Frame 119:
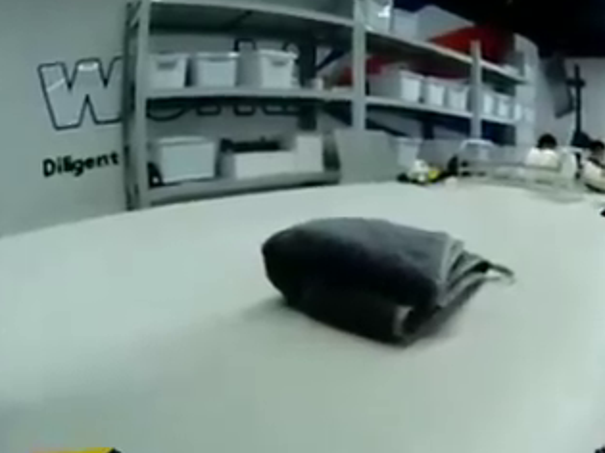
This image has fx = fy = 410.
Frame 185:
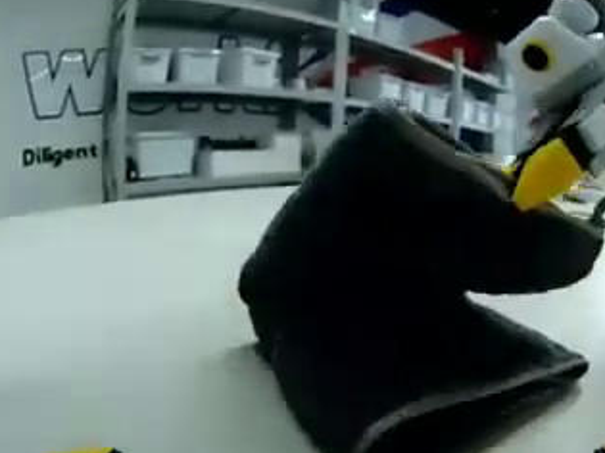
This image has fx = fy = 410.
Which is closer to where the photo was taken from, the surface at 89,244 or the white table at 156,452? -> The white table at 156,452.
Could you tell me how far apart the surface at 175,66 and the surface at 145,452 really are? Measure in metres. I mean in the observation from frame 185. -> Around 2.5 meters.
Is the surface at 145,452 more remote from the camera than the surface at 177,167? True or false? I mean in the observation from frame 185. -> False.
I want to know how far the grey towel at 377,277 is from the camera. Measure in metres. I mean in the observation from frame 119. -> Around 0.3 meters.
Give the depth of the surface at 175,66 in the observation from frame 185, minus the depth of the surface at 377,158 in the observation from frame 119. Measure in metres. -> -0.4 meters.
